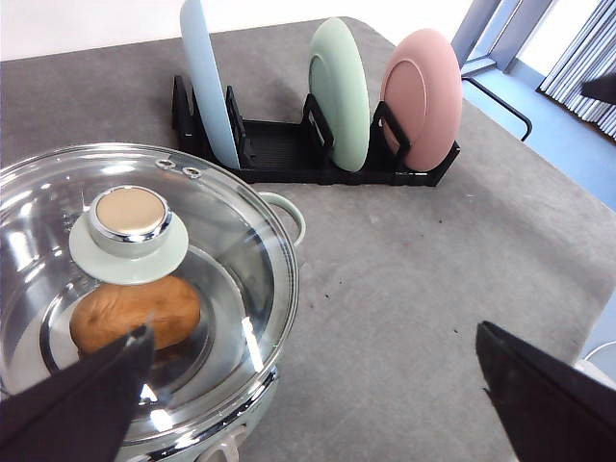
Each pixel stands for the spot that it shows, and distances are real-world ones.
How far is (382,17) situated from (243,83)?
0.606 meters

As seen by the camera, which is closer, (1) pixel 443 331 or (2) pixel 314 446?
(2) pixel 314 446

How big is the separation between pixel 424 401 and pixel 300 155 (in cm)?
38.0

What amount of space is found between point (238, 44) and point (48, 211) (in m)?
0.600

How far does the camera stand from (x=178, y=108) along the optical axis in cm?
57.0

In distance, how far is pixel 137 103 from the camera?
0.635 metres

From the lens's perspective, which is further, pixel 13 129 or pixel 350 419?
pixel 13 129

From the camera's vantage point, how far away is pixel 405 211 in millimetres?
664

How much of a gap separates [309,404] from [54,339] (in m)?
0.231

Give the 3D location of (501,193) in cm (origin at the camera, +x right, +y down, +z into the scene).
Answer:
(32.1, -6.4, 77.5)

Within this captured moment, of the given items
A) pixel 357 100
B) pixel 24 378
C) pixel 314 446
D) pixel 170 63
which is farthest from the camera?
pixel 170 63

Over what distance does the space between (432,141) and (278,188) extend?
0.734 feet

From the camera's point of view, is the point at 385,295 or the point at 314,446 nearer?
the point at 314,446

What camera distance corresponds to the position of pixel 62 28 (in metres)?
0.632

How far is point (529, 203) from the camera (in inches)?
30.78

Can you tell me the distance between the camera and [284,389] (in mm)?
429

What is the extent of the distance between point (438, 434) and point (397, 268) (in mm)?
208

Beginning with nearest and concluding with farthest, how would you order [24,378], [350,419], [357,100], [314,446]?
1. [24,378]
2. [314,446]
3. [350,419]
4. [357,100]

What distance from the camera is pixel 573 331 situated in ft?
1.981

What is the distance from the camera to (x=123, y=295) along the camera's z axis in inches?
13.03

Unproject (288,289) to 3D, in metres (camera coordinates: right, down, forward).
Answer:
(-0.025, 0.047, 0.345)

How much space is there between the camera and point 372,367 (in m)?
0.473

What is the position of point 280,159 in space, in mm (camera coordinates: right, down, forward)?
(-58, -104, 641)
